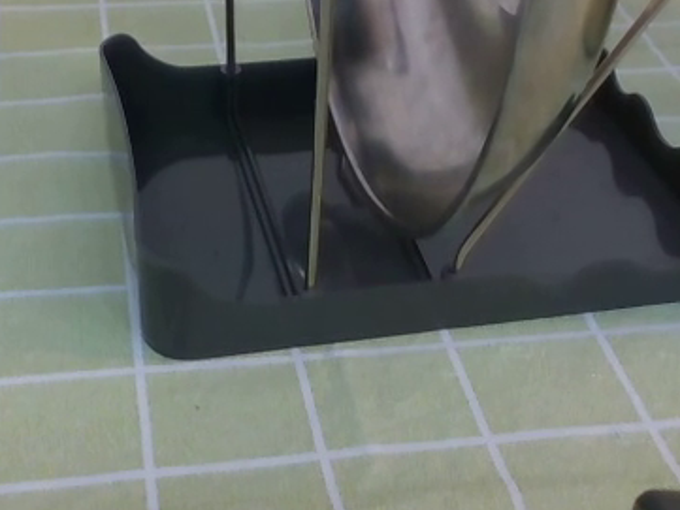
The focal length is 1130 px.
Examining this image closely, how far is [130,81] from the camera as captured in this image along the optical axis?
48.1 cm

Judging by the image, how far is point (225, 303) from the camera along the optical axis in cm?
35.9

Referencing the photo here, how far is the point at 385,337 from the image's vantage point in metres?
0.38

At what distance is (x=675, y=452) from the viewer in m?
0.35

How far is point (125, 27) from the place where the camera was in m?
0.56

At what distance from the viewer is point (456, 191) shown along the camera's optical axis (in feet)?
1.12

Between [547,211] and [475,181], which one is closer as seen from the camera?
[475,181]

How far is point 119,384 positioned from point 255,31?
0.26 m

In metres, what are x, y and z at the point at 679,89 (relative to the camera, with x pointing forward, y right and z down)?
(0.544, 0.157, -0.077)

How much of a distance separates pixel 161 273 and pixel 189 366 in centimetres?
3.3

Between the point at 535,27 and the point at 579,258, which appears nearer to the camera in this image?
the point at 535,27

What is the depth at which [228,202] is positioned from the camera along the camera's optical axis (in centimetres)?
44.5

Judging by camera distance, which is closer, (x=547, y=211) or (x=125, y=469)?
(x=125, y=469)

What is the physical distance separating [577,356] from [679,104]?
0.19m

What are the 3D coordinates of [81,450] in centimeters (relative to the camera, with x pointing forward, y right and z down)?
(33.4, -7.7, 5.8)

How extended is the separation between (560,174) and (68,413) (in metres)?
0.23

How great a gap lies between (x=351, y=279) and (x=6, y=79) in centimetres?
20.4

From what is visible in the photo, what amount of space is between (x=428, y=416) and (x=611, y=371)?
0.219ft

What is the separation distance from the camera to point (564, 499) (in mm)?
334

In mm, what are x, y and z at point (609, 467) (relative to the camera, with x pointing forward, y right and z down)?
(346, 80, 64)

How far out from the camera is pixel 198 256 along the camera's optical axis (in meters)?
0.42
